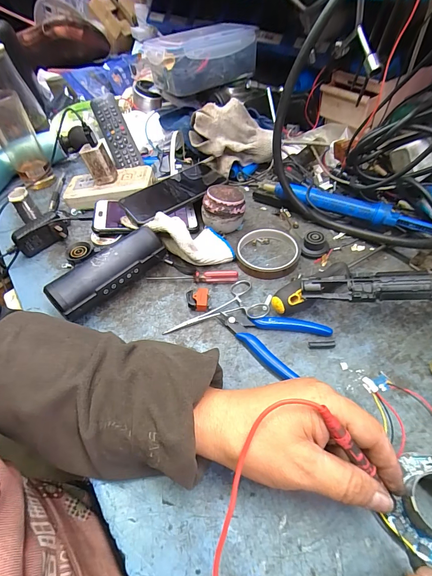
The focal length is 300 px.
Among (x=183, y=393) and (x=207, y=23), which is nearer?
(x=183, y=393)

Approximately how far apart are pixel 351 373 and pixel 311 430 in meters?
0.130

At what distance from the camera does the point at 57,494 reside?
0.316m

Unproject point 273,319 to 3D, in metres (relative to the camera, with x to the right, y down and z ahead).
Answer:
(0.065, 0.037, 0.348)

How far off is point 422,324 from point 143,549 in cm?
34.6

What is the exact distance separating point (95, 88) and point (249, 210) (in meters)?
0.507

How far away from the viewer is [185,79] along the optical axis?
1.800ft

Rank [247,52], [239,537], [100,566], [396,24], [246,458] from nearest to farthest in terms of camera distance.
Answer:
[246,458] → [239,537] → [100,566] → [396,24] → [247,52]

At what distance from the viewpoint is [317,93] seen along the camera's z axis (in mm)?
551

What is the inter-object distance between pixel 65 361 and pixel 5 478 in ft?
0.293

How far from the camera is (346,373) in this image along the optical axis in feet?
1.023

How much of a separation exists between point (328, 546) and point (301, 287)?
0.223m

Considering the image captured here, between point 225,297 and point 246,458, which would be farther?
point 225,297

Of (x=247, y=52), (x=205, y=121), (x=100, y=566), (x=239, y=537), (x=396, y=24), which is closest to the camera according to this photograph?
(x=239, y=537)

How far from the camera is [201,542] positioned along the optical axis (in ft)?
0.761

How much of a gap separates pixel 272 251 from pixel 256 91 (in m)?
0.365

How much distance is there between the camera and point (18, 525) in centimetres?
21.4

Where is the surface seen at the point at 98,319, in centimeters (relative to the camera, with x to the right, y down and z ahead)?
(-14.5, 3.9, 37.8)

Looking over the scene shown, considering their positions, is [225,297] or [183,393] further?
[225,297]

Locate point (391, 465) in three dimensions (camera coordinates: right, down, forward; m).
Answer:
(0.121, 0.122, 0.210)

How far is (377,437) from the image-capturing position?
0.689ft

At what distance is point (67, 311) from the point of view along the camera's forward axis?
34.5 centimetres

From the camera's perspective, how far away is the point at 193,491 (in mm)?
254
